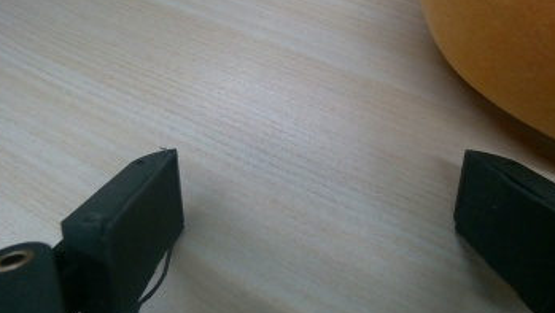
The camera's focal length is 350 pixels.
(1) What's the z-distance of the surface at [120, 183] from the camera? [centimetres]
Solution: 7.2 cm or so.
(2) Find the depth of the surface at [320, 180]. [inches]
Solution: The camera is 4.4 in from the surface at [320, 180].
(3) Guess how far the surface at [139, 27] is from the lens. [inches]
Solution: Looks like 5.7 in.
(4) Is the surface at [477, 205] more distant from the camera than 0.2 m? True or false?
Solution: false
